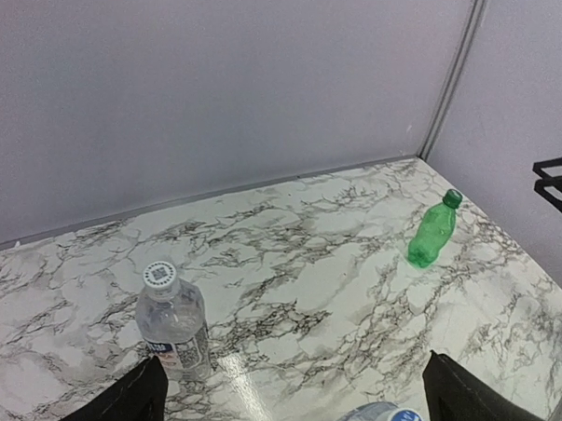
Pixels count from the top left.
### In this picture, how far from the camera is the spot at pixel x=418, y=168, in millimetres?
839 millimetres

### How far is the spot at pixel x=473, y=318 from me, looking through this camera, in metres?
0.466 metres

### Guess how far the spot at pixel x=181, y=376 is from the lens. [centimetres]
33.2 centimetres

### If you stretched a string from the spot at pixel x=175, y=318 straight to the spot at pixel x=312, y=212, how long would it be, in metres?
0.416 metres

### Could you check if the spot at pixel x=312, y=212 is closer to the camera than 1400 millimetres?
yep

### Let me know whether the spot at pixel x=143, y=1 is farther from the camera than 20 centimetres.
yep

